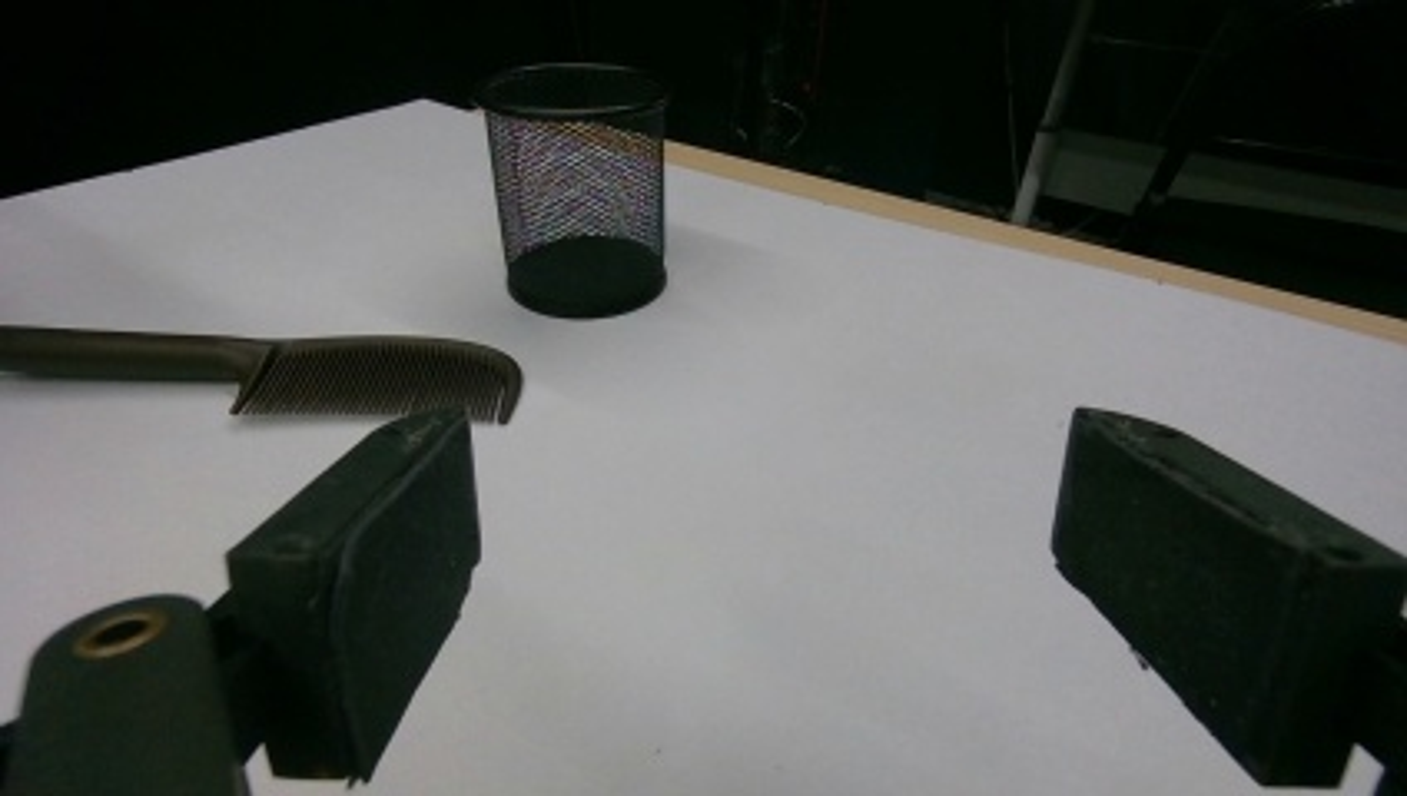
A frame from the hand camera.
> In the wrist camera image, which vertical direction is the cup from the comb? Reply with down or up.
up
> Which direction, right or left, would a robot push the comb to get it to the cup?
right
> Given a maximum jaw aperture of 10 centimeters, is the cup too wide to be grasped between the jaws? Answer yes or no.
no
